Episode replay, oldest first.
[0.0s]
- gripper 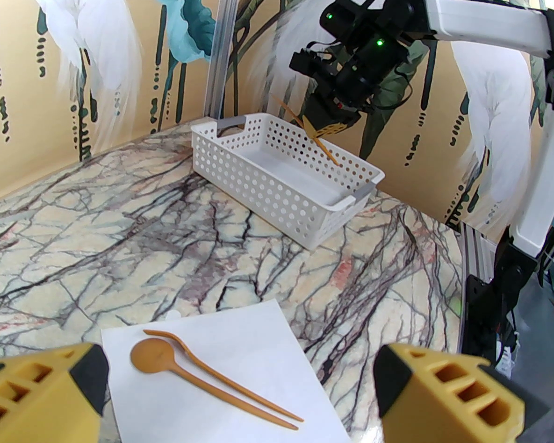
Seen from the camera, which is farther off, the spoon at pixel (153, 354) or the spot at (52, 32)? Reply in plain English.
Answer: The spot at (52, 32) is further away.
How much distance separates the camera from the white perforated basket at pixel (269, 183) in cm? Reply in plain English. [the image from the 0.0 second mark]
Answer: 43.7 cm.
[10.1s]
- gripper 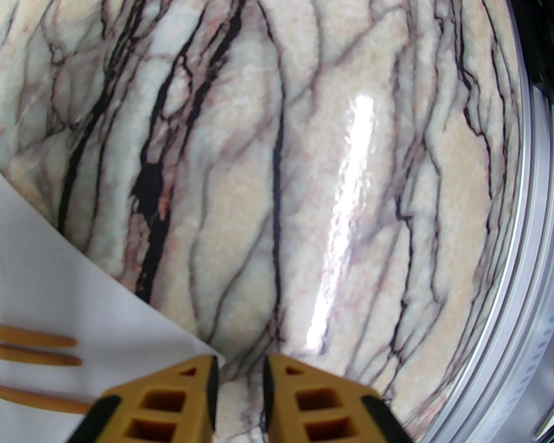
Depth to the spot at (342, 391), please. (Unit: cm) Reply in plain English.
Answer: Approximately 6.8 cm.
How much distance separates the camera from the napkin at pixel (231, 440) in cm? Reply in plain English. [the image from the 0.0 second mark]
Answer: 21.8 cm from the camera.
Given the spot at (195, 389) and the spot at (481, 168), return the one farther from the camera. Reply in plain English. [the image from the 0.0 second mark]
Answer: I'd go with the spot at (481, 168).
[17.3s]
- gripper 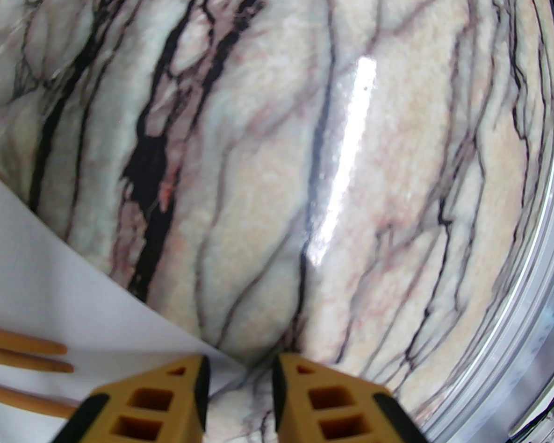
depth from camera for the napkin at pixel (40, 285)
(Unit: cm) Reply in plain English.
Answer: Approximately 7.2 cm.
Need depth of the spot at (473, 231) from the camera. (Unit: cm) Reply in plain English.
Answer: Estimated at 9.8 cm.
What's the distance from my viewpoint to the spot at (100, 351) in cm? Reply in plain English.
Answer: 8.3 cm from the camera.
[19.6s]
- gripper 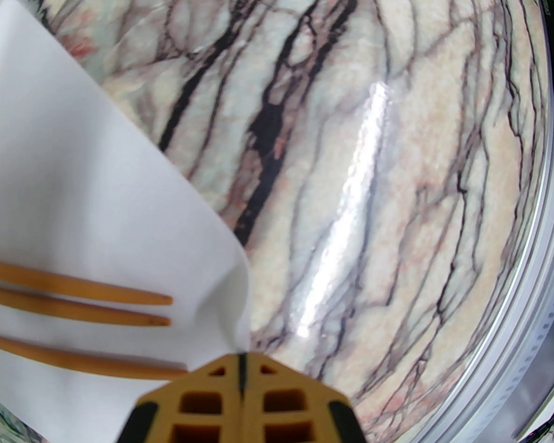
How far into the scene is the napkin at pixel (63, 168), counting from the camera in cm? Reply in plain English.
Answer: The depth is 9.1 cm.
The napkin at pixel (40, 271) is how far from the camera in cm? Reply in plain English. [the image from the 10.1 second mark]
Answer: Roughly 9.1 cm.
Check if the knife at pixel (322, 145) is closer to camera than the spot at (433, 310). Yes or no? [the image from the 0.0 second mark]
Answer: no
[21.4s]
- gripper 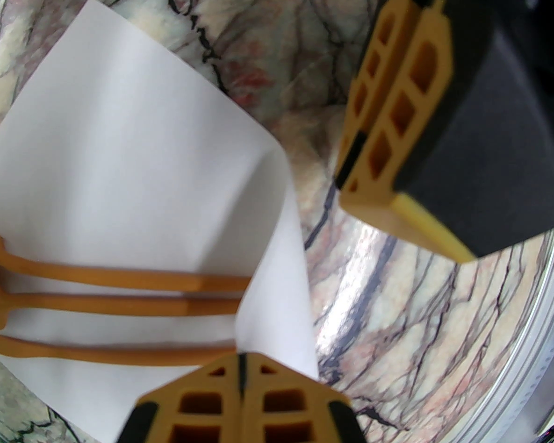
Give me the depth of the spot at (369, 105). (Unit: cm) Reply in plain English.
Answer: The camera is 7.5 cm from the spot at (369, 105).
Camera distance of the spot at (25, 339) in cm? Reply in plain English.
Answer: Approximately 11.5 cm.
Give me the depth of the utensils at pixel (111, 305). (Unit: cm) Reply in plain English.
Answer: It's 11.4 cm away.
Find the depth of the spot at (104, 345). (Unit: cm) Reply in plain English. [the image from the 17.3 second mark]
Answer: Maybe 8.2 cm.
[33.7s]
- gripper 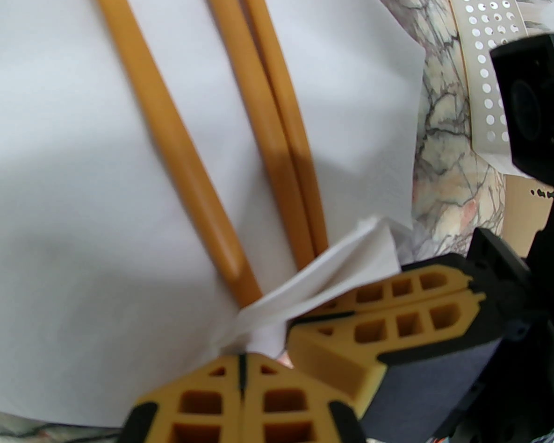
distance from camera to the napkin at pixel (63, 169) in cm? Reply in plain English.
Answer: Approximately 5.6 cm.
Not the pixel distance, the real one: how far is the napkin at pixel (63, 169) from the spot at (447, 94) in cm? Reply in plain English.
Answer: Estimated: 23.4 cm.
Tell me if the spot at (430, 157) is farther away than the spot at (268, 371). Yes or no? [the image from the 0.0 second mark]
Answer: yes
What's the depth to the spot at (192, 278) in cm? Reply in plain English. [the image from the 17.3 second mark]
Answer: Estimated at 8.1 cm.
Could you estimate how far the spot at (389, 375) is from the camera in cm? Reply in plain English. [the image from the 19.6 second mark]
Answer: I'd say 14.0 cm.
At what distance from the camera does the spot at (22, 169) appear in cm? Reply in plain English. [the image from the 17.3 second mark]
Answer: Roughly 6.1 cm from the viewpoint.
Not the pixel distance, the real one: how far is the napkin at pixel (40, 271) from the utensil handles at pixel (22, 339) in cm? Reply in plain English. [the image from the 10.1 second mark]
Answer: My estimate is 3.6 cm.
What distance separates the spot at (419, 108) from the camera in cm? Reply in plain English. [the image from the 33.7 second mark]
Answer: Roughly 15.5 cm from the viewpoint.
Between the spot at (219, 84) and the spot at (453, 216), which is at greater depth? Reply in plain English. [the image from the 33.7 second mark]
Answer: The more distant is the spot at (453, 216).
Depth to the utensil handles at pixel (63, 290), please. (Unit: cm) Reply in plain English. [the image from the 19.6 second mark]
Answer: Looks like 9.8 cm.
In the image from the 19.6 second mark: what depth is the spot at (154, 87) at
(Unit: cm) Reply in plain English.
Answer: The depth is 9.1 cm.
